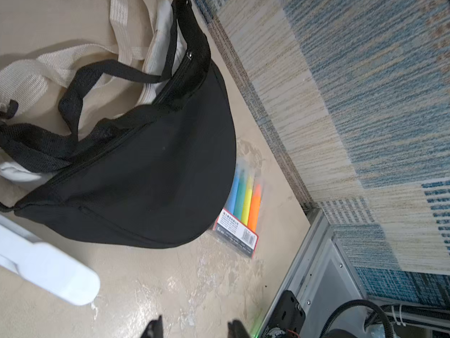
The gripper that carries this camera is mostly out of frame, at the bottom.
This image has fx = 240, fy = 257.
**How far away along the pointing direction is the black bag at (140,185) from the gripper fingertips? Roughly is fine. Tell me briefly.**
19 cm.

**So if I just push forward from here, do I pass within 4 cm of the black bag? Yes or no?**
no

